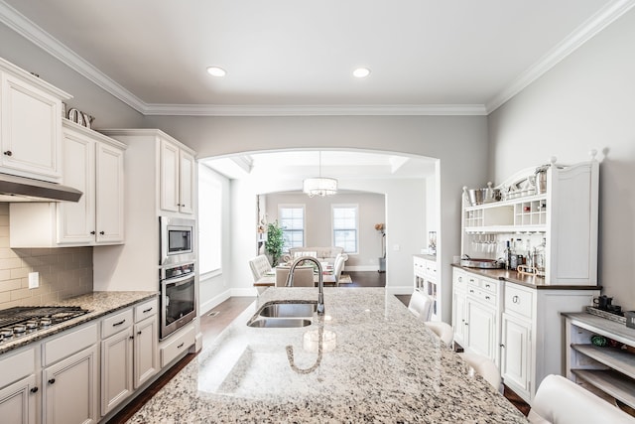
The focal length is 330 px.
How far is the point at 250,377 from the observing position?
3.66 feet

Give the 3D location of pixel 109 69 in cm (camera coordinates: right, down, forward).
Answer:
(-185, -127, 292)

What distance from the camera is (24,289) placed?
224 cm

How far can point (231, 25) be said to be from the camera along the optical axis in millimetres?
2299

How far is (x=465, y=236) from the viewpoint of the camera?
150 inches

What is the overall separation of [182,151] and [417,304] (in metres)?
2.76

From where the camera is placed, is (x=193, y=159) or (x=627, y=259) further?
(x=193, y=159)

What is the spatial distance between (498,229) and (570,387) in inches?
93.7

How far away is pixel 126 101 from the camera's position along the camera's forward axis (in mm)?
3482

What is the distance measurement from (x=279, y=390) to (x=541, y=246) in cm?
285

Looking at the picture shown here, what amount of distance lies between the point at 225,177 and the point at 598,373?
604 cm

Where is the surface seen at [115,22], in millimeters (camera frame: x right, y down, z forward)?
(-1391, -1306, 2262)

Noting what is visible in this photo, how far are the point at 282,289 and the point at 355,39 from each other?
206cm

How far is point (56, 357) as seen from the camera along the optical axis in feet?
6.05

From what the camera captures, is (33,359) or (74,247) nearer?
(33,359)

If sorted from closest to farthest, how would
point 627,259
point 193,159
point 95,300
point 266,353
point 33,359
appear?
1. point 266,353
2. point 33,359
3. point 627,259
4. point 95,300
5. point 193,159

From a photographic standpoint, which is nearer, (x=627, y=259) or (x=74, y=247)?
(x=627, y=259)

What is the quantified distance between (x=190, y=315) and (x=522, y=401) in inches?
125

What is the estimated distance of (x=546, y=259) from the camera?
8.15ft

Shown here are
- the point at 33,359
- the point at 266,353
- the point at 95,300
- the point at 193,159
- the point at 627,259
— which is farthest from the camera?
the point at 193,159

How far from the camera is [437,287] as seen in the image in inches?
157

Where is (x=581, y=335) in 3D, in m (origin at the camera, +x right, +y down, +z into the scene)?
(1.83, 0.85, 2.27)

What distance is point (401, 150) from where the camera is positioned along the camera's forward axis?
12.8 feet
